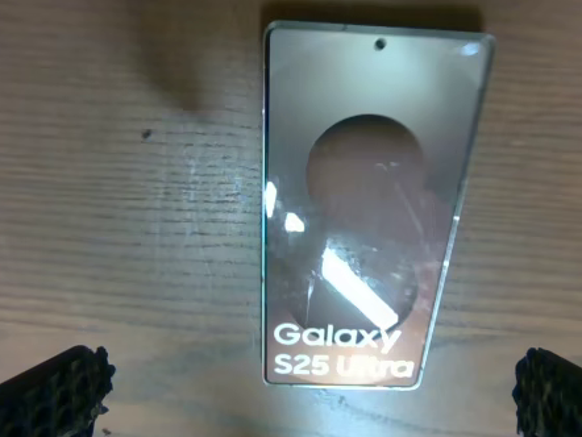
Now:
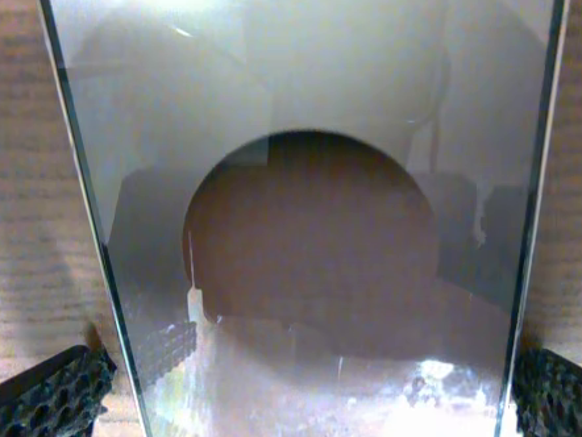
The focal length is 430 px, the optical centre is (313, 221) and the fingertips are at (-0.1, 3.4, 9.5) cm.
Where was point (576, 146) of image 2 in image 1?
[491, 132]
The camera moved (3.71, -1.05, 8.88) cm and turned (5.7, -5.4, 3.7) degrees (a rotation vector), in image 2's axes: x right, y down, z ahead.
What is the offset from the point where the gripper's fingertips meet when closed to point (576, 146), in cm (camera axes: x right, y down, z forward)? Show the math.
Match in image 1: (491, 132)
Lens distortion: small
Without the rotation = (491, 132) rotated by (-5.7, 5.4, -3.7) degrees = (532, 160)
Disparity in x = 532 - 576 = -44 px
Pixels from centre = 532 - 313 = 219 px
Depth = (focal length × move right - pixels from centre × move ahead) / disparity = (430 × 3.71 - 219 × 8.88) / (-44) = (1595.3 - 1944.72) / (-44) = -349.42 / (-44) = 7.9 cm
Right of the camera = (x - centre x) × depth / focal length = (576 - 313) × 7.9 / 430 = 4.8 cm
Down from the camera = (y - centre y) × depth / focal length = (146 - 221) × 7.9 / 430 = -1.4 cm
From the fingertips = (right, down, depth) - fingertips = (4.8, -1.4, 7.9) - (-0.1, 3.4, 9.5) = (4.9, -4.8, -1.6) cm
Between the fingers? no
